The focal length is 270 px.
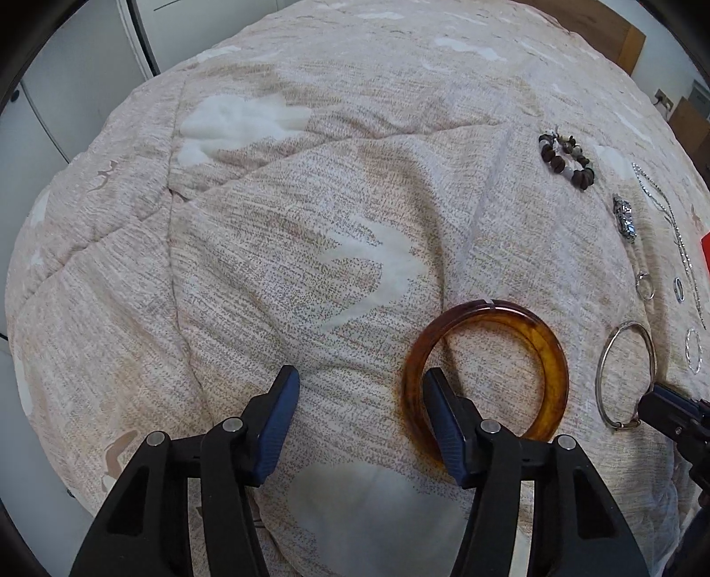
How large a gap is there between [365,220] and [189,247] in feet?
0.260

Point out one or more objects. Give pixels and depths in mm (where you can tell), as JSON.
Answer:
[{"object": "amber bangle", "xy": [553, 355]}, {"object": "beige quilt", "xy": [311, 222], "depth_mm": 105}]

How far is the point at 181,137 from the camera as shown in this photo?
129 millimetres

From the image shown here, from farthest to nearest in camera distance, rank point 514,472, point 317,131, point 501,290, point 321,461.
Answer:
point 317,131, point 501,290, point 321,461, point 514,472

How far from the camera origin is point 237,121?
0.127 m

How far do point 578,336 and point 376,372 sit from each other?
0.304 ft

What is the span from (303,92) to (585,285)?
0.193 metres

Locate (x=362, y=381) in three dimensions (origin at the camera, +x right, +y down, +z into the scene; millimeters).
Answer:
(0, 27, 89)

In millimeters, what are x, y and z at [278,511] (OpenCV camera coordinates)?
(-28, 70, 69)

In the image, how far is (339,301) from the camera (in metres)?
0.096

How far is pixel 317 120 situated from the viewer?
0.122 meters

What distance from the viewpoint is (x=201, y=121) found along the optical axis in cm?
13.1

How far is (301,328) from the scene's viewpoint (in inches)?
3.68

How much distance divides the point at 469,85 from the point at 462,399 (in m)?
0.209

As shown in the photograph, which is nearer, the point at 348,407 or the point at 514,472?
the point at 514,472

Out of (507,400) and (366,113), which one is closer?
(507,400)

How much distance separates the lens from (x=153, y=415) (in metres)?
0.076

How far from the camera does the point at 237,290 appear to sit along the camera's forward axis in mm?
97
